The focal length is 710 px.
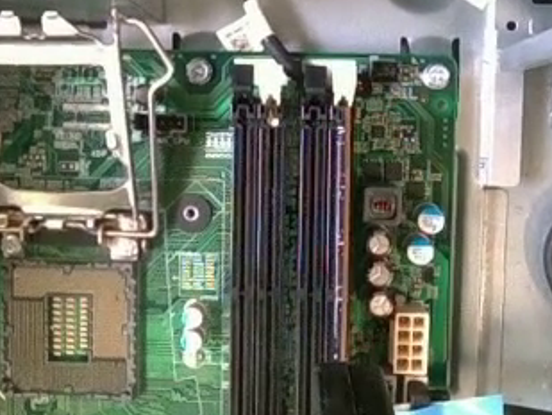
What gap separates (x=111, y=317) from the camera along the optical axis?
0.22 meters

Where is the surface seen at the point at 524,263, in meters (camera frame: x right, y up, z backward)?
(0.082, -0.018, -0.232)

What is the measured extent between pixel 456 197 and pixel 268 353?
0.08 m

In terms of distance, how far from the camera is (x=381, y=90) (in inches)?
8.34

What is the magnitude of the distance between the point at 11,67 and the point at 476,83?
144 millimetres

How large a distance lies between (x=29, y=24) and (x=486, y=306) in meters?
0.16

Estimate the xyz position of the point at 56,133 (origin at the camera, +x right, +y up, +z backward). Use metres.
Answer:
(-0.067, 0.023, -0.219)

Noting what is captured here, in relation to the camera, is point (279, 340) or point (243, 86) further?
point (279, 340)

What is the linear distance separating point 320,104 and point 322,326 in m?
0.07

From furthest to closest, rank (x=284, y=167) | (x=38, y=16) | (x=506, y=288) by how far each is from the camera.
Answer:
(x=506, y=288) → (x=284, y=167) → (x=38, y=16)

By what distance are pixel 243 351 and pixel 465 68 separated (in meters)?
0.11

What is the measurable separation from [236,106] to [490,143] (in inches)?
3.17

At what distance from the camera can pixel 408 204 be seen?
0.707 feet

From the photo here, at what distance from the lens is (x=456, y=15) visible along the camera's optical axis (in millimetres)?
219

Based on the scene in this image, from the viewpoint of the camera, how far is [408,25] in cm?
22.0

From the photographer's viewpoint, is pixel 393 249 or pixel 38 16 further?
pixel 393 249

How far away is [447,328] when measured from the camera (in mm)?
220

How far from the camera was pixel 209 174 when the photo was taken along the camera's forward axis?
218 mm

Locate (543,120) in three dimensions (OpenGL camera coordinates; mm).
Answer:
(87, 28, -225)

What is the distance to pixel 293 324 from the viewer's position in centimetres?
21.6

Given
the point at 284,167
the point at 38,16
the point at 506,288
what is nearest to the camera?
the point at 38,16

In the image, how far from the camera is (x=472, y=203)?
22.5 centimetres

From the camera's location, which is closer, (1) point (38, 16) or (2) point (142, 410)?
(1) point (38, 16)
